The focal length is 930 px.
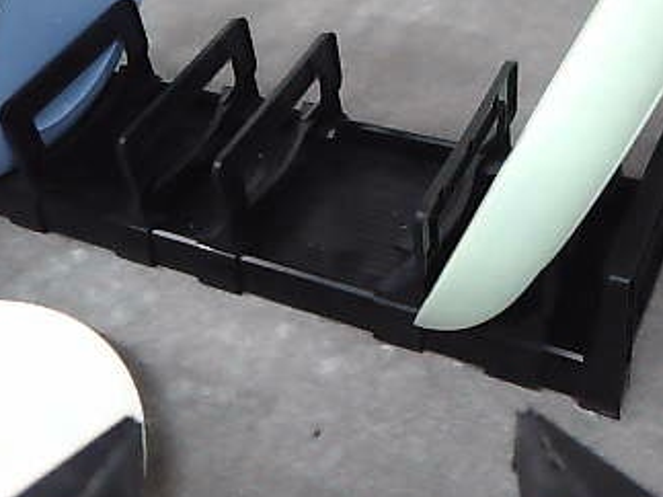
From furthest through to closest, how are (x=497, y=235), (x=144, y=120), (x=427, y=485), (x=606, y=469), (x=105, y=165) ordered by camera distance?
(x=105, y=165)
(x=144, y=120)
(x=427, y=485)
(x=497, y=235)
(x=606, y=469)

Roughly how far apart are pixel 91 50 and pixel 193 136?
0.067 meters

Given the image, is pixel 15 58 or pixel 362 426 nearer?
pixel 362 426

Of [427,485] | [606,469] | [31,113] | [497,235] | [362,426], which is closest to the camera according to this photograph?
[606,469]

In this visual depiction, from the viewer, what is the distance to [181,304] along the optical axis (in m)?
0.437

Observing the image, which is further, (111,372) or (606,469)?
(111,372)

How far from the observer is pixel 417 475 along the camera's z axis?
35.7cm

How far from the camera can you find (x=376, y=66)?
54.3 cm

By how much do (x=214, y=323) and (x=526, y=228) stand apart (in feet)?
0.638

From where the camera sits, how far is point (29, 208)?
1.568 feet

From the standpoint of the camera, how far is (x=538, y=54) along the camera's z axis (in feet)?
1.727

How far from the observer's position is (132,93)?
1.726 ft

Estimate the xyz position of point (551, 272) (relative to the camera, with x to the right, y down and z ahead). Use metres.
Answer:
(0.077, 0.008, 0.328)

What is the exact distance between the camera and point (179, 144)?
0.477 m

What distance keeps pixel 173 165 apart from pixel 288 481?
0.581 ft

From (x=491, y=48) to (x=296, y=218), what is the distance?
0.561 ft

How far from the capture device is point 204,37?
592 millimetres

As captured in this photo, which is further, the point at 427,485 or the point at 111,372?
the point at 111,372

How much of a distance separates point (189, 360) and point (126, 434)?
299 mm

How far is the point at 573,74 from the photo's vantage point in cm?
24.8

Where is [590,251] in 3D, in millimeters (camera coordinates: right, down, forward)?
(97, 1, 348)

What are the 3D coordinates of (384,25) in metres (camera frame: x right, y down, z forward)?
(0.033, -0.138, 0.570)

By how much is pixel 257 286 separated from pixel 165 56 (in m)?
0.221
